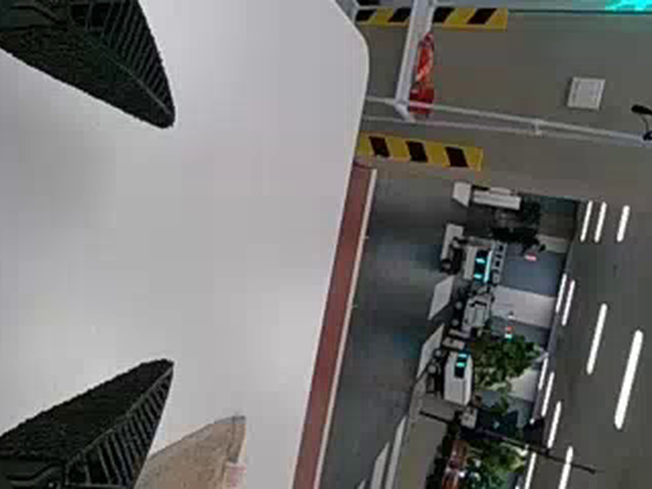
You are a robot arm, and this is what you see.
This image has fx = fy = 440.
distant one of the spot at column 159, row 455, the spot at column 265, row 416 = The spot at column 265, row 416.
the spot at column 300, row 212 depth from viewpoint = 46.5 cm.
less depth (the spot at column 324, row 206 vs the spot at column 324, row 382) = The spot at column 324, row 206.
camera-to-spot at column 622, row 151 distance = 171.2 cm.
the spot at column 375, row 127 depth value = 212.5 cm.
